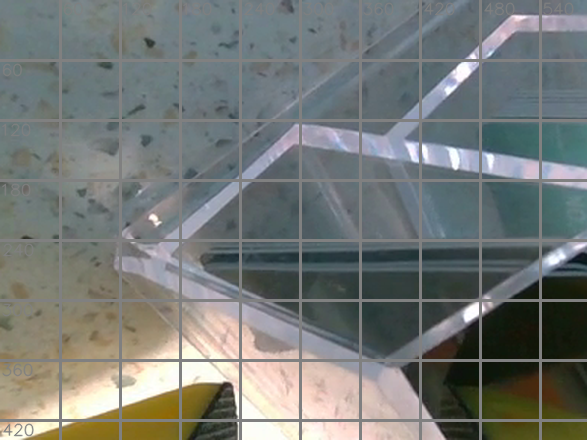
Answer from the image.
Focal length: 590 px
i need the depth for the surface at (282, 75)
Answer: About 8.9 centimeters.
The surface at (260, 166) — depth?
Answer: About 9.3 centimeters.
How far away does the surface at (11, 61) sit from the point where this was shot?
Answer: About 7.2 centimeters.
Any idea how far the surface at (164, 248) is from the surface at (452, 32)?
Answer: About 5.9 centimeters.
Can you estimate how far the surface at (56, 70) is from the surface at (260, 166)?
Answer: About 3.2 centimeters.
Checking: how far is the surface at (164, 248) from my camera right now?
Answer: About 9.1 centimeters.
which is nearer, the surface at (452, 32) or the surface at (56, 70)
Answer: The surface at (56, 70).
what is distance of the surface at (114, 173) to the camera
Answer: About 8.4 centimeters.
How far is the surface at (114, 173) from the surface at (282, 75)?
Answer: About 2.9 centimeters.
